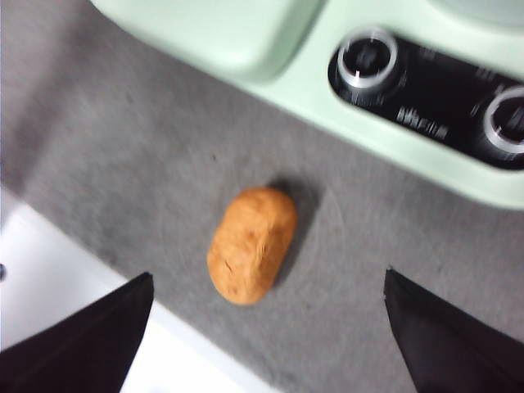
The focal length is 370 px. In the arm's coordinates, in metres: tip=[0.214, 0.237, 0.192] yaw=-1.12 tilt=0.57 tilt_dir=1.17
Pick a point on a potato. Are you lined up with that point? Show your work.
Potato: pixel (251, 244)
Where the gripper would land: (355, 245)
Gap right in the image: about -0.064 m
Gap up in the image: about 0.002 m
Image right, in the arm's axes = (cos(yaw), sin(yaw)) = (cos(-1.12), sin(-1.12)) = (0.436, -0.900)
Image up, in the arm's axes = (-sin(yaw), cos(yaw)) = (0.900, 0.436)
Move = gap right * image right + gap up * image up = -0.064 * (0.436, -0.900) + 0.002 * (0.900, 0.436) = (-0.026, 0.058) m
Goal = tip + move = (0.214, 0.237) + (-0.026, 0.058) = (0.188, 0.295) m
Distance to move = sqrt((-0.026)^2 + 0.058^2) = 0.064 m
Lined up (within 0.02 m)? 0.064 >= 0.02, so no
